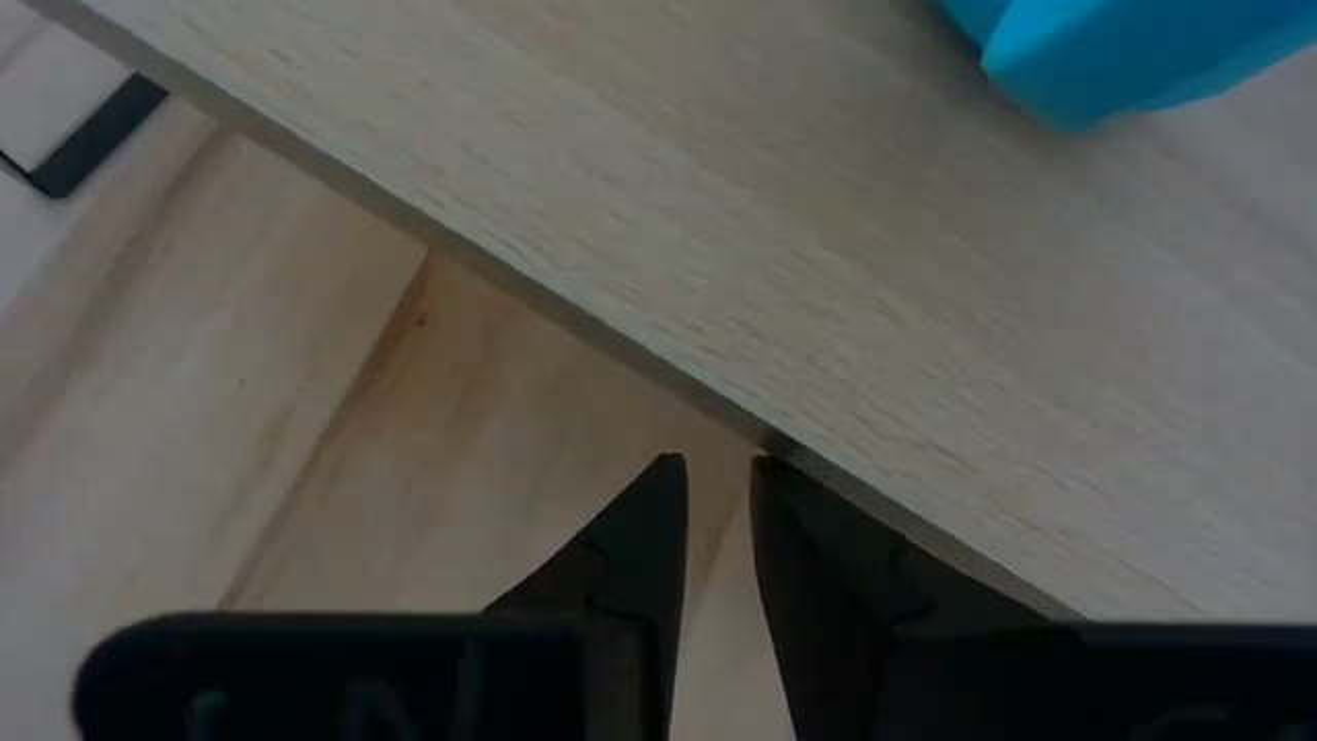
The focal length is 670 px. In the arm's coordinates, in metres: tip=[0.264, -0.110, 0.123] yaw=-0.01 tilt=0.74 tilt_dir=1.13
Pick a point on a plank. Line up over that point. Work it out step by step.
Plank: pixel (153, 470)
Spot straight below the gripper: (555, 545)
Gap right in the image: about -0.125 m
Gap up in the image: about 0.020 m
Image right, in the arm's axes = (cos(yaw), sin(yaw)) = (cos(-0.01), sin(-0.01)) = (1.000, -0.010)
Image up, in the arm's axes = (-sin(yaw), cos(yaw)) = (0.010, 1.000)
Move = gap right * image right + gap up * image up = -0.125 * (1.000, -0.010) + 0.020 * (0.010, 1.000) = (-0.125, 0.021) m
Goal = tip + move = (0.264, -0.110) + (-0.125, 0.021) = (0.139, -0.089) m
Length of the move = sqrt((-0.125)^2 + 0.021^2) = 0.127 m
Lined up before moving (within 0.02 m)? 0.127 >= 0.02, so no
